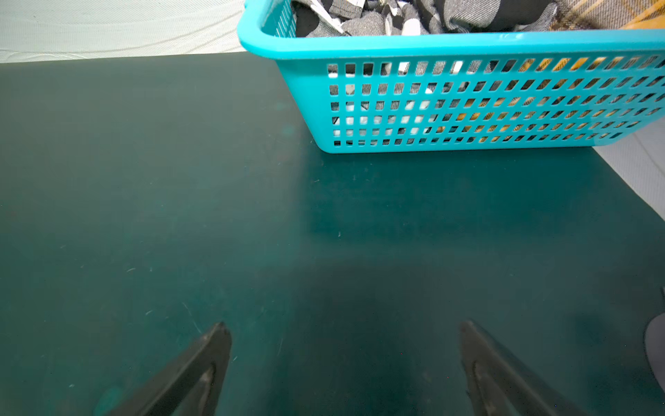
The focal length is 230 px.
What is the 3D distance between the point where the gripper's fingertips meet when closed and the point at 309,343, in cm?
5.8

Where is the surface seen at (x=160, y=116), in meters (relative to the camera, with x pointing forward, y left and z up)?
(0.267, 0.203, 0.092)

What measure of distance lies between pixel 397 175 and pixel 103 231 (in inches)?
9.74

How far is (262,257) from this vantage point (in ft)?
0.566

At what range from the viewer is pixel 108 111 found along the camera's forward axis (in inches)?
10.68

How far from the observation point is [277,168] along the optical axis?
221mm

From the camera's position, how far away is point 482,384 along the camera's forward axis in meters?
0.078

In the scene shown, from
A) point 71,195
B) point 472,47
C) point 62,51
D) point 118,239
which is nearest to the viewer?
point 472,47

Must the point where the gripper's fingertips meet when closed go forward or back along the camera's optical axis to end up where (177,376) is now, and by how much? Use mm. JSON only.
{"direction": "back", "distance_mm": 30}

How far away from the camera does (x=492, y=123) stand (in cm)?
19.2

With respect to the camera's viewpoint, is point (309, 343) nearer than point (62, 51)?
Yes

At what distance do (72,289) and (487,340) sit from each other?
246mm

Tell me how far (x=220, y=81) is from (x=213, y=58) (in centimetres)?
6.4

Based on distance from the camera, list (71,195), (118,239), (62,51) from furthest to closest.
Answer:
(62,51) > (71,195) > (118,239)

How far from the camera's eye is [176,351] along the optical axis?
14.0 cm

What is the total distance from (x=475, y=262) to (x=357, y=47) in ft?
0.512

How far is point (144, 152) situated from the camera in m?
0.233

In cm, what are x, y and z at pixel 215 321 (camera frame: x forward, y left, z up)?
(14.8, 7.8, -7.1)

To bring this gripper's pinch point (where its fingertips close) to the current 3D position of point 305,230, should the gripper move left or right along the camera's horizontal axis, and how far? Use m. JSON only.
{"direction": "left", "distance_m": 0.024}

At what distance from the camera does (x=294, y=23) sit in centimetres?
20.9

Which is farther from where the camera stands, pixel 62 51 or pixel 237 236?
pixel 62 51

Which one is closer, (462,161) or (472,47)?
(472,47)

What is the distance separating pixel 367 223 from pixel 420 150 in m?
0.095

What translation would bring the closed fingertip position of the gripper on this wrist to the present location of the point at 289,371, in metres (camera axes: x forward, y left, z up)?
(0.040, 0.027, -0.041)

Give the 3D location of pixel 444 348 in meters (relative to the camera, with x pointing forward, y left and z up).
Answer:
(0.141, -0.064, -0.082)

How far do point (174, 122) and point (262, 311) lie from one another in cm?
22.7

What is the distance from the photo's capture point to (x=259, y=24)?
140mm
